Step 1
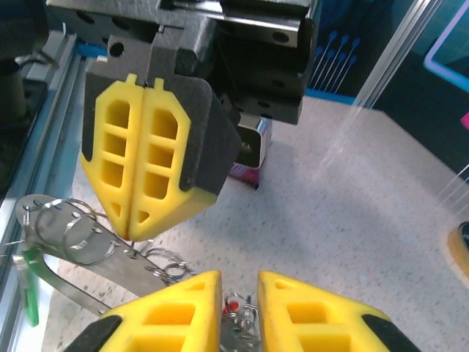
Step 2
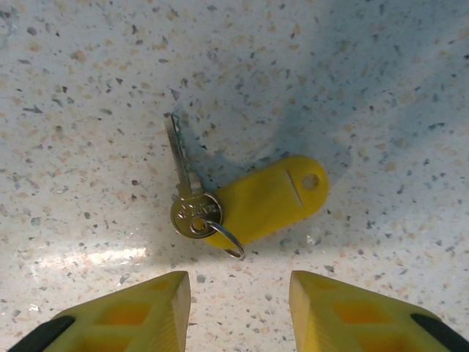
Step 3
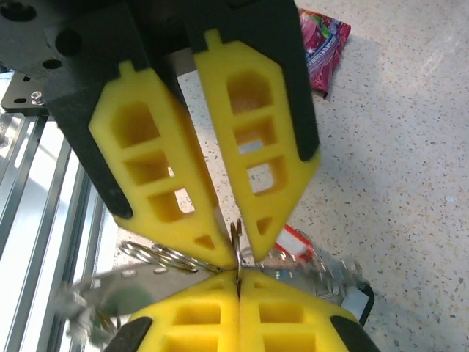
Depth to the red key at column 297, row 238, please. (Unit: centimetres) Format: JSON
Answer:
{"value_cm": 21.9}
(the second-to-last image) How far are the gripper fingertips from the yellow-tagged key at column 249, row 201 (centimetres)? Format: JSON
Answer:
{"value_cm": 2.8}
